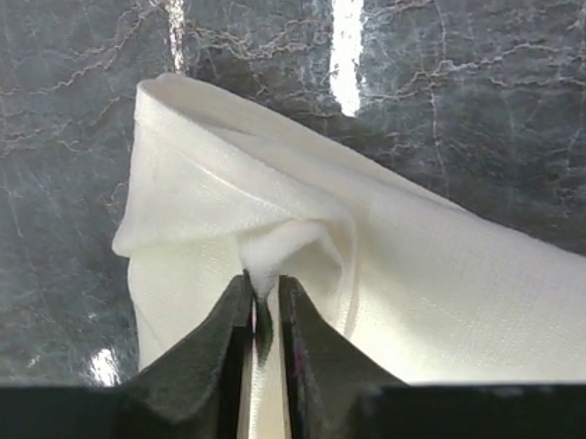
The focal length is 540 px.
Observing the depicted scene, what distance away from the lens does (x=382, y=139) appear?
0.14 m

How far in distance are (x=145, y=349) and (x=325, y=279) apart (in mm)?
111

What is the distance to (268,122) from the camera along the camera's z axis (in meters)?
0.15

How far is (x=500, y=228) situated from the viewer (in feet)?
0.45

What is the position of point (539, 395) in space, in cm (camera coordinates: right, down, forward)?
(1.6, 1.1, 3.5)

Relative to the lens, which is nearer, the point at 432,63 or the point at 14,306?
the point at 432,63

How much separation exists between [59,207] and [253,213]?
104 mm

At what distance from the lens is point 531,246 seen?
0.13 m

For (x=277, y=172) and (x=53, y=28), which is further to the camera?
(x=53, y=28)

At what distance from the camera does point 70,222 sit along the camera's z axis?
21.9cm

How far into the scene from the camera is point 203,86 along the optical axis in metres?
0.16

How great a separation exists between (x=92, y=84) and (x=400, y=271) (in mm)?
121

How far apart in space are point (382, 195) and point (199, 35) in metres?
0.07

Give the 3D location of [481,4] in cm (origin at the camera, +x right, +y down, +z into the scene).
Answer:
(4.2, -4.8, 12.2)

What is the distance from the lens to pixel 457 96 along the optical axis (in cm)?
13.2

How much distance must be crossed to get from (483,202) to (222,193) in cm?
7.3

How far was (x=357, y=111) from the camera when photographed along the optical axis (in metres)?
0.14

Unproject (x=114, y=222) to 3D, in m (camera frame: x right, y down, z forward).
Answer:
(-0.069, 0.001, 0.207)

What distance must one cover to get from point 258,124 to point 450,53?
54 mm

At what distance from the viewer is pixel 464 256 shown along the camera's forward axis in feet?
0.46

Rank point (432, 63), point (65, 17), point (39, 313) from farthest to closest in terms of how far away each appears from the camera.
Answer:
point (39, 313) > point (65, 17) > point (432, 63)

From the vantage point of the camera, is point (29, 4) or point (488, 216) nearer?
point (488, 216)

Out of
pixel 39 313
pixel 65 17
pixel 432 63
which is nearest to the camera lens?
pixel 432 63
